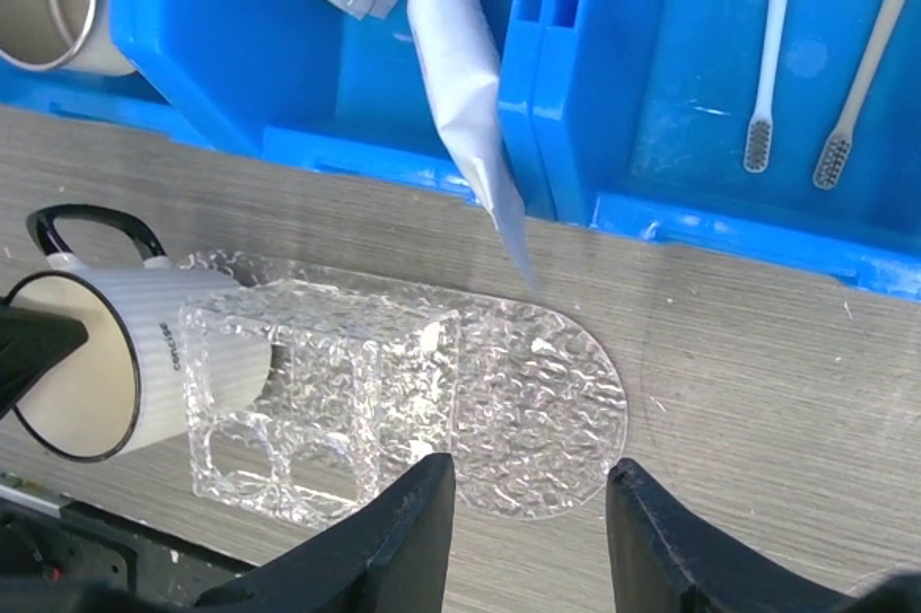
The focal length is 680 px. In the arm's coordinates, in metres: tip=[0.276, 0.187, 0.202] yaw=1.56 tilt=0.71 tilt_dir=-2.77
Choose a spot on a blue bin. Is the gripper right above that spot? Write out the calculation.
Blue bin: at (280, 82)
Going straight down, the gripper lands at: (652, 339)
Offset right in the image ≈ -0.158 m
Offset up in the image ≈ 0.115 m
Image right, in the arm's axes = (cos(yaw), sin(yaw)) = (cos(1.56), sin(1.56)) = (0.011, 1.000)
Image up, in the arm's axes = (-sin(yaw), cos(yaw)) = (-1.000, 0.011)
Move = offset right * image right + offset up * image up = -0.158 * (0.011, 1.000) + 0.115 * (-1.000, 0.011) = (-0.117, -0.157) m
New position = tip + move = (0.276, 0.187) + (-0.117, -0.157) = (0.159, 0.030) m
Length of the move = sqrt((-0.117)^2 + (-0.157)^2) = 0.196 m
Lined up (within 0.02 m)? 0.196 >= 0.02, so no
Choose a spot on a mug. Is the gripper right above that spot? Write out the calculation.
Mug: at (104, 404)
Going straight down, the gripper lands at: (652, 339)
Offset right in the image ≈ -0.234 m
Offset up in the image ≈ -0.026 m
Image right, in the arm's axes = (cos(yaw), sin(yaw)) = (cos(1.56), sin(1.56)) = (0.011, 1.000)
Image up, in the arm's axes = (-sin(yaw), cos(yaw)) = (-1.000, 0.011)
Move = offset right * image right + offset up * image up = -0.234 * (0.011, 1.000) + (-0.026) * (-1.000, 0.011) = (0.023, -0.234) m
New position = tip + move = (0.276, 0.187) + (0.023, -0.234) = (0.299, -0.047) m
Length of the move = sqrt(0.023^2 + (-0.234)^2) = 0.235 m
Lined up (within 0.02 m)? 0.235 >= 0.02, so no
